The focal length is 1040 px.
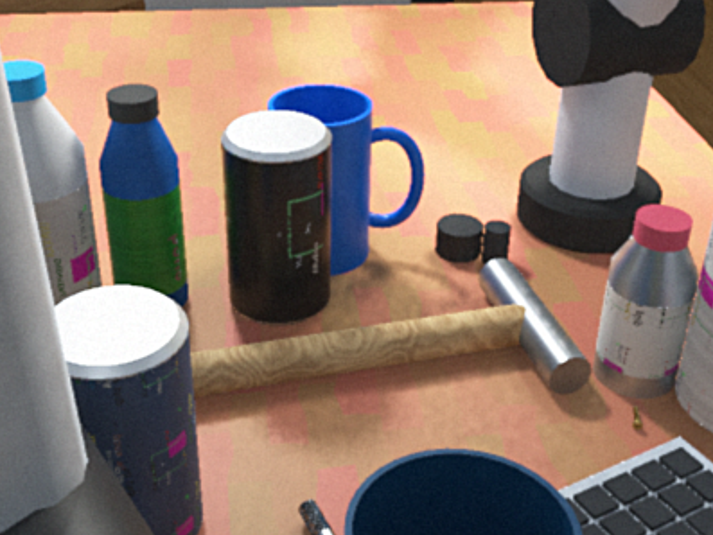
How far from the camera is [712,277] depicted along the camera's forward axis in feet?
1.78

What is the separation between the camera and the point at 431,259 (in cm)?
72.8

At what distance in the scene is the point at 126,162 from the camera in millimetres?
606

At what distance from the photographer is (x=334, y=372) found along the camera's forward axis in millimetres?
606

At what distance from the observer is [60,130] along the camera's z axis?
23.00 inches

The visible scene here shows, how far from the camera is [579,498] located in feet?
1.67

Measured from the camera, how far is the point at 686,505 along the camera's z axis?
0.51m

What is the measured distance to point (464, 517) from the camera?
1.459 feet

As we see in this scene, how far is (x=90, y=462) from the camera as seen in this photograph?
1.183 ft
